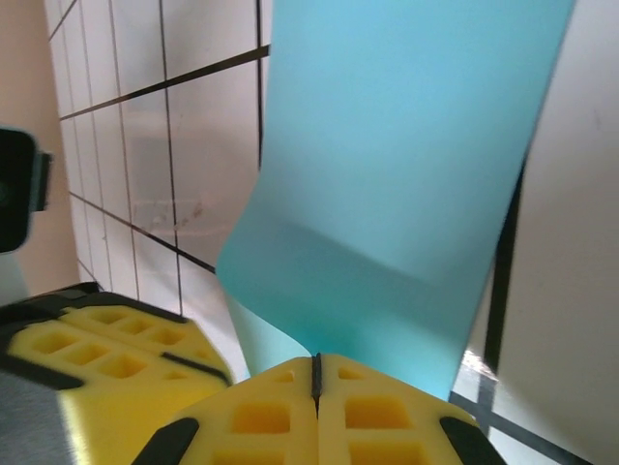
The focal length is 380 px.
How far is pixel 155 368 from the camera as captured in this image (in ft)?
0.339

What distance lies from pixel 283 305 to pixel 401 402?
9.3 centimetres

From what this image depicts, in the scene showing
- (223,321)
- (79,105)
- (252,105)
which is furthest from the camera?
(79,105)

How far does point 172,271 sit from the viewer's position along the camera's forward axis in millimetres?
256

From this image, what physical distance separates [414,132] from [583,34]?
0.039m

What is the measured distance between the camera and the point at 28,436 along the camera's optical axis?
91mm

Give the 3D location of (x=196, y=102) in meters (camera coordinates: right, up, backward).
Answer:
(-0.057, 0.068, -0.194)

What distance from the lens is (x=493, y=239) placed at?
0.087 meters

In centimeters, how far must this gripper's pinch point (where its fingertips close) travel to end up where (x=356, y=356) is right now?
3.8

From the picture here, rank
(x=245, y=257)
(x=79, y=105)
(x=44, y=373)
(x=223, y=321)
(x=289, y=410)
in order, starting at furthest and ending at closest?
(x=79, y=105)
(x=223, y=321)
(x=245, y=257)
(x=44, y=373)
(x=289, y=410)

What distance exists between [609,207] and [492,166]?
0.077ft

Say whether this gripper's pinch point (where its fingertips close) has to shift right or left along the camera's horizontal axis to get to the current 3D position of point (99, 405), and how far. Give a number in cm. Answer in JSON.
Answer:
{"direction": "left", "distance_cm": 5.1}

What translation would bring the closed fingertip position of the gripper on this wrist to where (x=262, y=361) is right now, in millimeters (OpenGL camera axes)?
(-24, -24, -84)

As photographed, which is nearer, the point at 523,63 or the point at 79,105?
the point at 523,63

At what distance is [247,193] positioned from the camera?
6.61 inches

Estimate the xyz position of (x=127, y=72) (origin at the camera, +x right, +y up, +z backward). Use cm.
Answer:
(-13.1, 11.8, -27.3)

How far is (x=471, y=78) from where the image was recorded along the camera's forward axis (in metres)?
0.086

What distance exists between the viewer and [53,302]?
0.432ft

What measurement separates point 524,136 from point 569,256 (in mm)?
26

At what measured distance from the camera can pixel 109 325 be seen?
0.400 feet

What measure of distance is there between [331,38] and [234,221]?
0.304 feet

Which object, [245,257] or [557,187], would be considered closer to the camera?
[557,187]

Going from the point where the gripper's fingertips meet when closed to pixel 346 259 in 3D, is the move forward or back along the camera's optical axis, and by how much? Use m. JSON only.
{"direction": "forward", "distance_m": 0.032}

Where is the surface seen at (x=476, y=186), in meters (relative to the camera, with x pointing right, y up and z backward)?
(0.039, 0.012, -0.089)

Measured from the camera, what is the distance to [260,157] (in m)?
0.157

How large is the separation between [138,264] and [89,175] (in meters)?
0.174

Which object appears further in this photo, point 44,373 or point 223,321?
point 223,321
